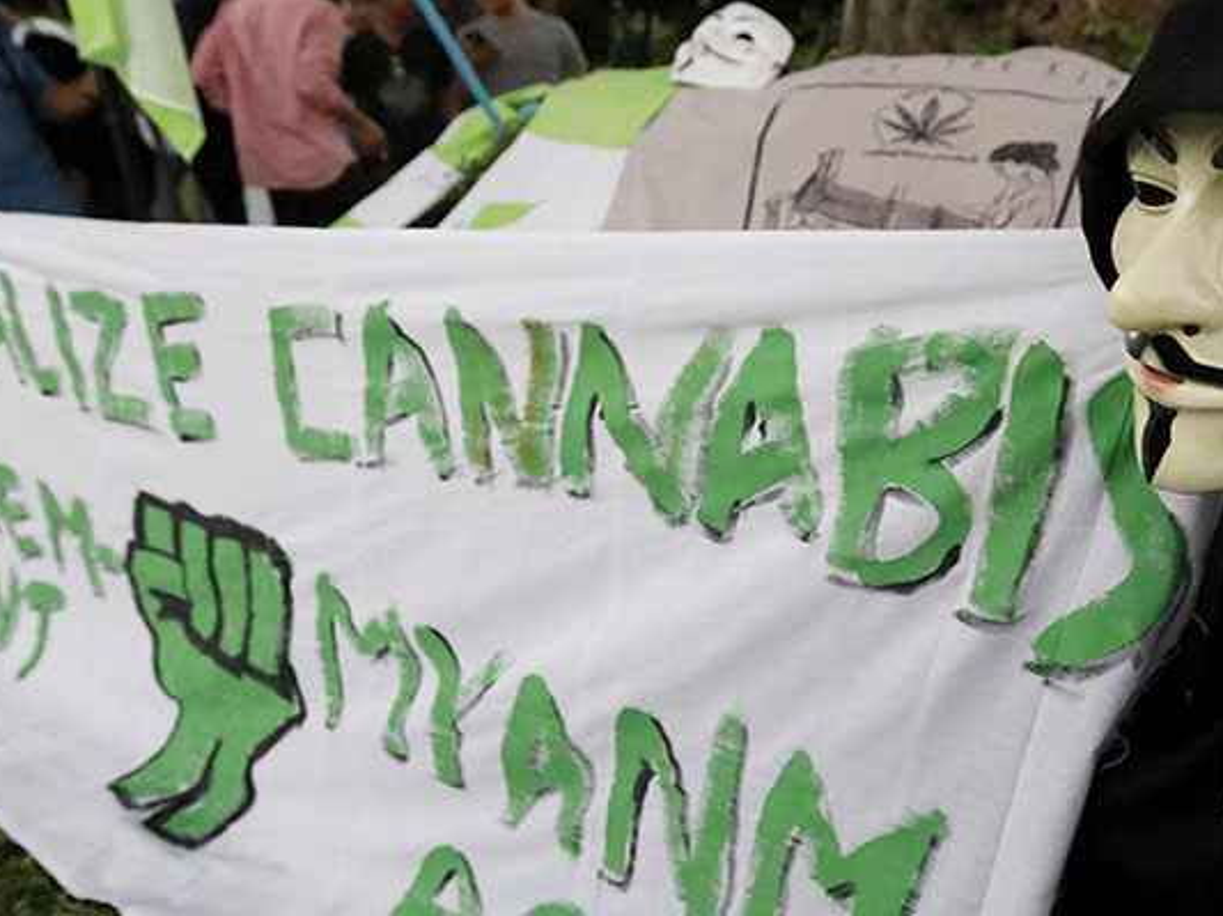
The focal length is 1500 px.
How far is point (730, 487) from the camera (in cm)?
127.2
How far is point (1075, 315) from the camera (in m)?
1.103
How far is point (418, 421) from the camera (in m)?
1.509
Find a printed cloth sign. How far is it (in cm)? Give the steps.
Location: (875, 148)
Edges: (622, 175), (1109, 102)
Size in pixels = √((1109 − 622)² + (175 − 102)²) = 492 px
Actual size ≈ 65.3 cm
Depth = focal length × actual size / size in pixels = 1500 × 65.3 / 492 = 199.1 cm
